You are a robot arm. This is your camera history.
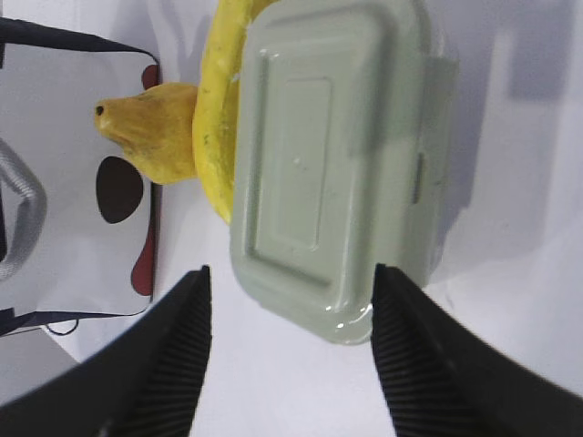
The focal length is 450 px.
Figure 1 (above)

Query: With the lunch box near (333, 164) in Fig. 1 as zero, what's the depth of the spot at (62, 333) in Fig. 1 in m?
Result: 0.424
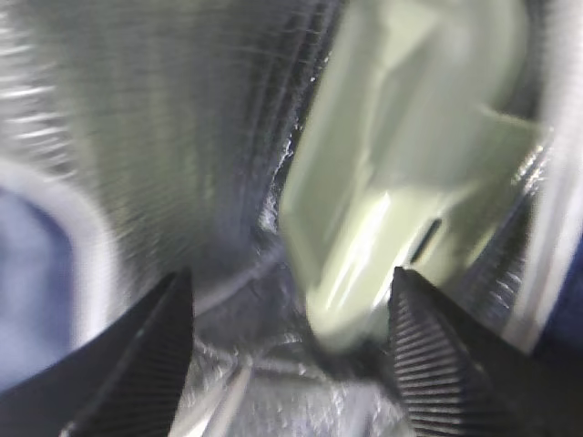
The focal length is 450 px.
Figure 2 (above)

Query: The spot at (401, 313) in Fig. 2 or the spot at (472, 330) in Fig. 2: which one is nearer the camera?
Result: spot at (472, 330) in Fig. 2
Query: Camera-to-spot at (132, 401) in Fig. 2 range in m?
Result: 0.078
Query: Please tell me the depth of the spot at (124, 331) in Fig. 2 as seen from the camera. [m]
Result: 0.086
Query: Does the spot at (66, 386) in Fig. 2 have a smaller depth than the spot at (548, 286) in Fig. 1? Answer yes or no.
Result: yes
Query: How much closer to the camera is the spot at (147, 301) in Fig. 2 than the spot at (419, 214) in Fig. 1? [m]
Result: 0.066
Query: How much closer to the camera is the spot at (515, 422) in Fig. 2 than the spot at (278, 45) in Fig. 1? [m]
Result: 0.137
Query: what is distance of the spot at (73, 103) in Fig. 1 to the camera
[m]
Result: 0.345
